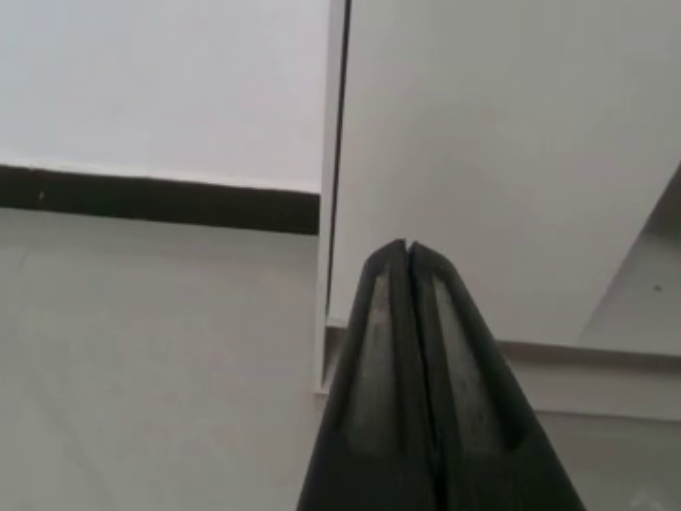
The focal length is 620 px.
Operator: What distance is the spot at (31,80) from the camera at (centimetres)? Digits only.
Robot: 67.8
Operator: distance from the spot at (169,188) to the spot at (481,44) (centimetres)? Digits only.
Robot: 49.0
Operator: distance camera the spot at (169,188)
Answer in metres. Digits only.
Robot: 0.754
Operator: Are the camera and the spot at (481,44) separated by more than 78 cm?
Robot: no
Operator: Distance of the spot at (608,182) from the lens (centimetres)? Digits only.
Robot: 42.4
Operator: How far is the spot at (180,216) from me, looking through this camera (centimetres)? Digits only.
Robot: 78.1
